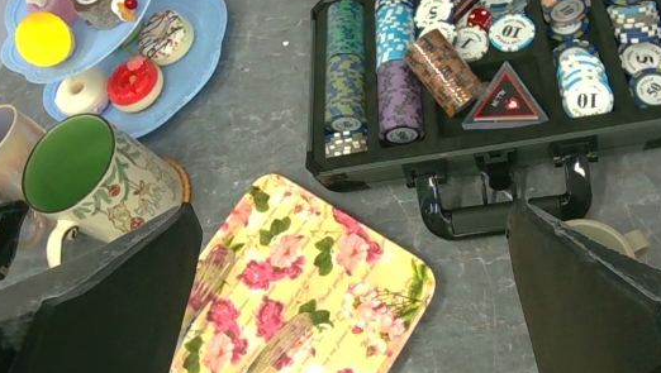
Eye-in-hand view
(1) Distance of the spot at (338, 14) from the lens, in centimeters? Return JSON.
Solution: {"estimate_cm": 53.6}
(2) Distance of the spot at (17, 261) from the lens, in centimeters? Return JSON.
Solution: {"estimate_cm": 64.1}
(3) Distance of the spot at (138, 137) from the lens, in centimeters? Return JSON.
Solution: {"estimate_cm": 62.5}
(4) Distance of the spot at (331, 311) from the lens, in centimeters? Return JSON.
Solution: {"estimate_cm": 48.1}
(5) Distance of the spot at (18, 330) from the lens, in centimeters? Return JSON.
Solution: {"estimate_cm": 7.4}
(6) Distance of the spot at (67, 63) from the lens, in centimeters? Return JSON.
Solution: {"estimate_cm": 58.6}
